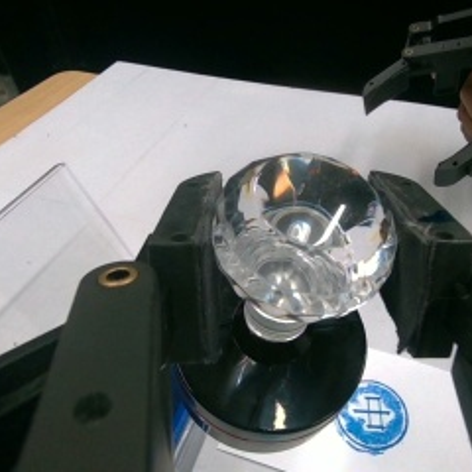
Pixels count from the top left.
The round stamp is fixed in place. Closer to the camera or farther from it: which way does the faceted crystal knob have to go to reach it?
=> Farther.
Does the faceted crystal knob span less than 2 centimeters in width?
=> No.
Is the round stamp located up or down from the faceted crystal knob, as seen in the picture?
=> Down.
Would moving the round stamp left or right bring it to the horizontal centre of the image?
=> Left.
